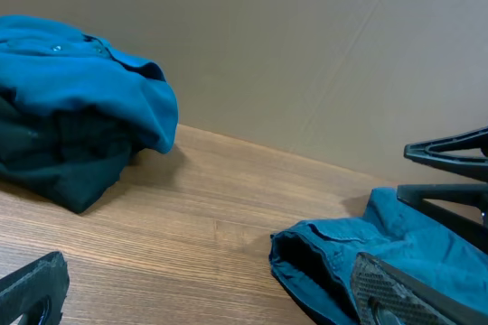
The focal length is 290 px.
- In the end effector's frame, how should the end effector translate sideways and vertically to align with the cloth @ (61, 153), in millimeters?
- To center the cloth @ (61, 153) on the tool axis, the gripper moves 166 mm to the left and 60 mm down.
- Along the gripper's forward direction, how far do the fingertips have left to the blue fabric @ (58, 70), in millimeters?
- About 258 mm.
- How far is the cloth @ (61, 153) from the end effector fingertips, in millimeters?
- Around 285 mm, I'd say.
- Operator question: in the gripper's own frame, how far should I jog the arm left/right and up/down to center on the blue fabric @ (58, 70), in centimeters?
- It's 16.8 cm to the left and 2.3 cm up in the gripper's frame.
